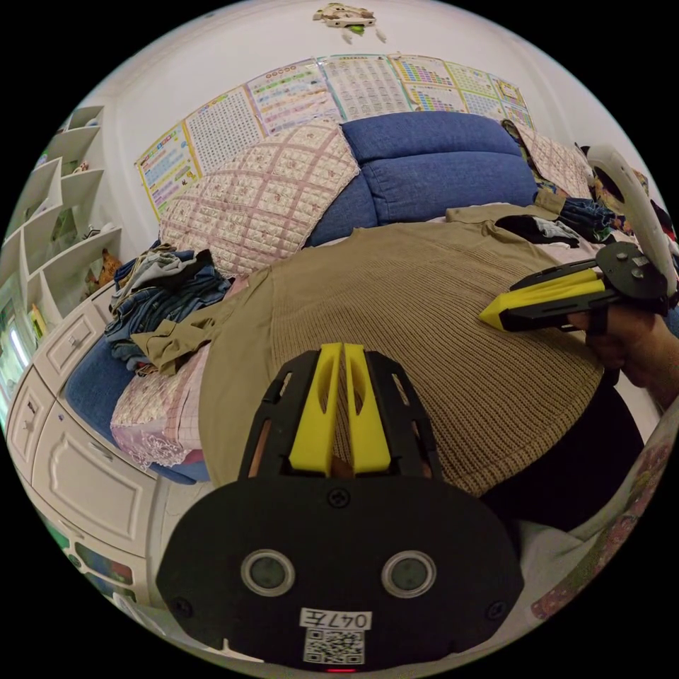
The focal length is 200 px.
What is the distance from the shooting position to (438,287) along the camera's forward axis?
407 millimetres

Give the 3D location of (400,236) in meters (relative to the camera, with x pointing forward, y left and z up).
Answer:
(0.769, -0.250, 0.478)

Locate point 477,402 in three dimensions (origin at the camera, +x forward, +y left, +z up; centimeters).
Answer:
(19.8, -15.9, -6.6)

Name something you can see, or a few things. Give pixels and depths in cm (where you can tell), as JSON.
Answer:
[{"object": "blue sofa", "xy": [438, 159]}, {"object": "khaki dress", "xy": [424, 311], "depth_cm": 36.0}]

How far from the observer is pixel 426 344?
29.7cm

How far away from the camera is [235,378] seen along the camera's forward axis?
376 mm

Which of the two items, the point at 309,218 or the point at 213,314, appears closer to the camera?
the point at 213,314

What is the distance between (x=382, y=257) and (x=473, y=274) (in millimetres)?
326

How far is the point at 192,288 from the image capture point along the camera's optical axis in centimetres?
75.5

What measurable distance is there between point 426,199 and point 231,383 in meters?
1.228

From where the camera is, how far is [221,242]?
3.044ft

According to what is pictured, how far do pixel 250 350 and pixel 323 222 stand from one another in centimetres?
84.2

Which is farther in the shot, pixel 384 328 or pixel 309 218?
pixel 309 218

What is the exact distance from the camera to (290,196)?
849 mm

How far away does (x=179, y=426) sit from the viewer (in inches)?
14.15

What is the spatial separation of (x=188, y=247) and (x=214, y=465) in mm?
1310

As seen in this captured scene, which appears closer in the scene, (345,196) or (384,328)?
(384,328)

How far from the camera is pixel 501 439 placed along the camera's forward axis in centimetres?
15.8
